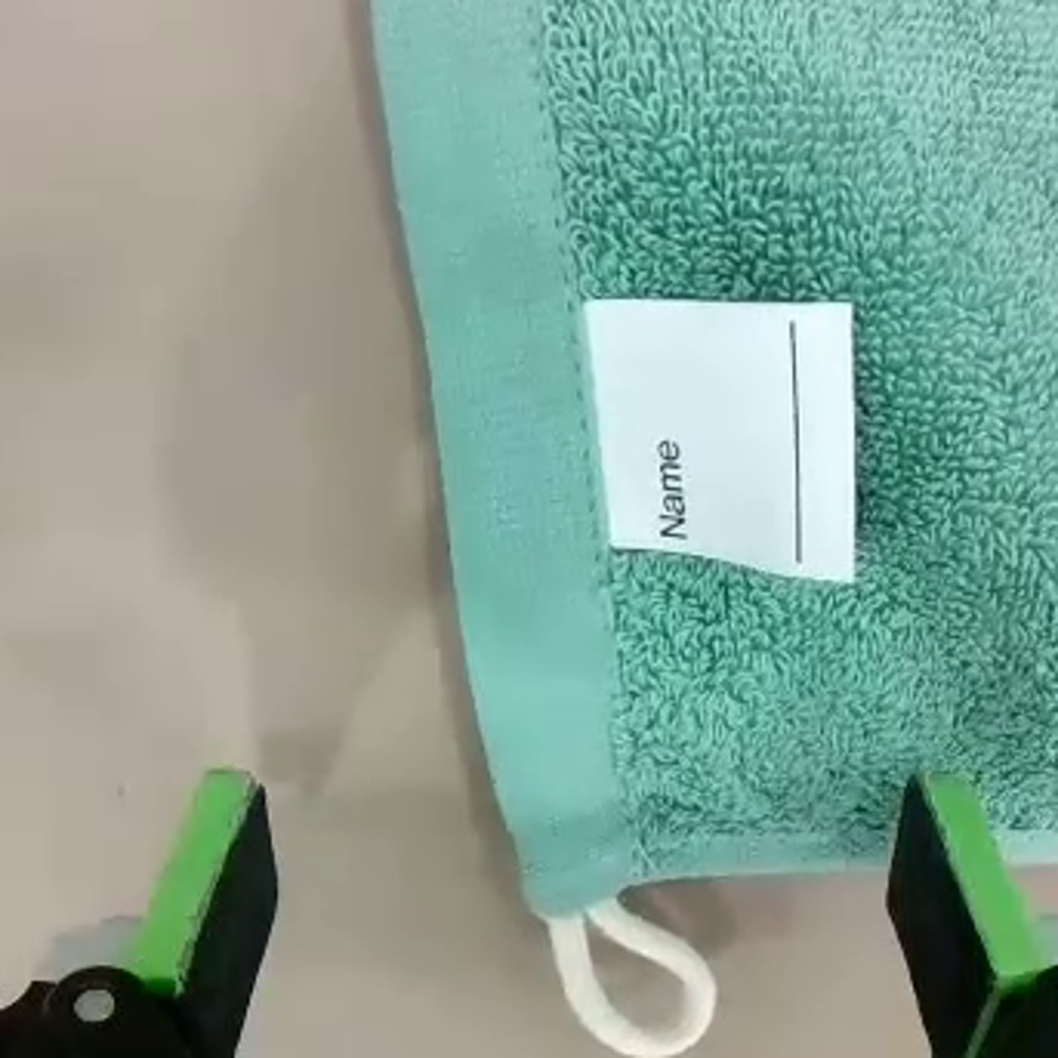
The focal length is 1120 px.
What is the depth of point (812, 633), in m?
0.14
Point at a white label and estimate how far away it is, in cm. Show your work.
Location: (720, 436)
Endpoints: (599, 441), (852, 441)
Size in the image = 852 - 599 = 253 px
True size ~ 3.0 cm
Distance = focal length * true size / size in the image = 1120 * 3.0 / 253 = 13.3 cm
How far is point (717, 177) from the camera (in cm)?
11.9
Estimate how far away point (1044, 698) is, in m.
0.14
